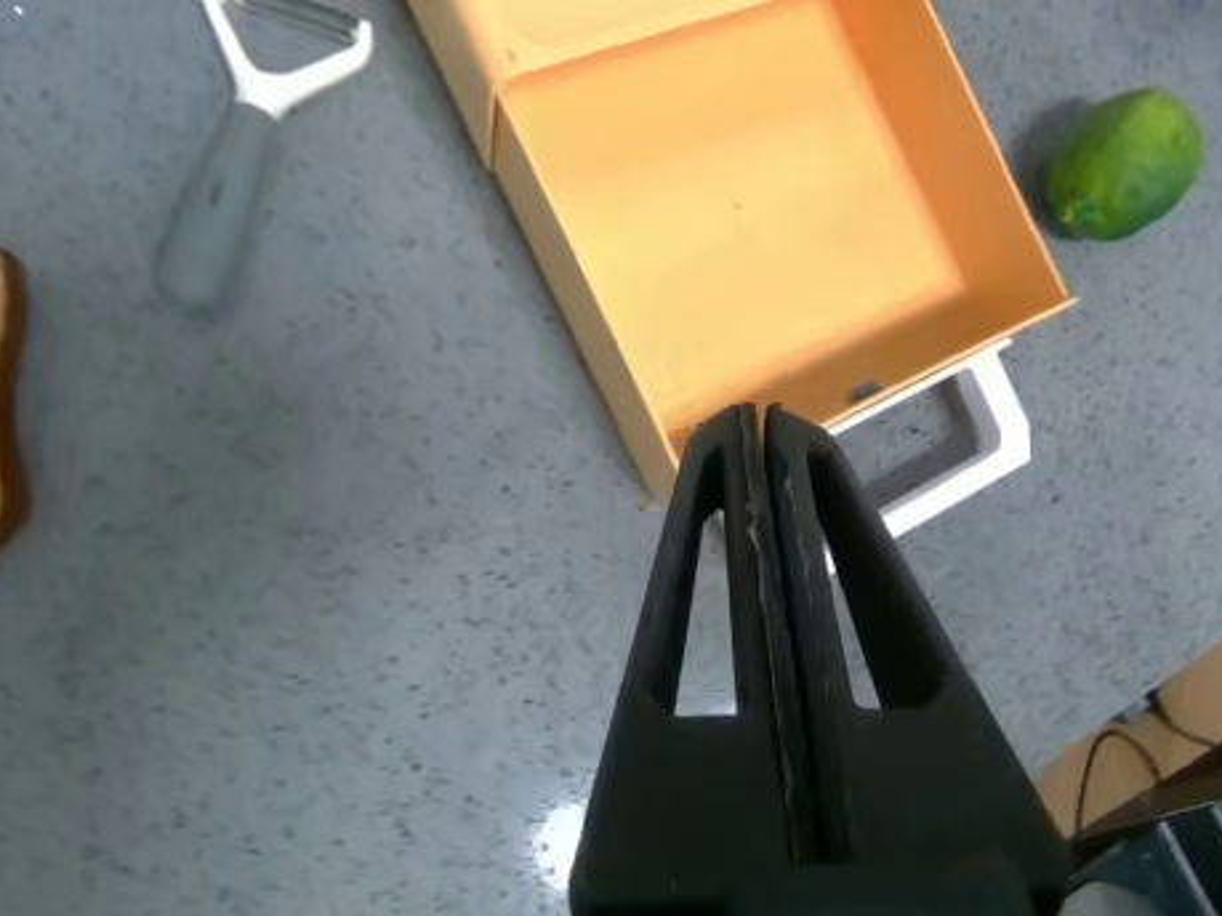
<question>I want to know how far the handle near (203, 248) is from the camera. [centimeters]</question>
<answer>32.6 cm</answer>
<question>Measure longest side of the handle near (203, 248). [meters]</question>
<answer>0.085 m</answer>
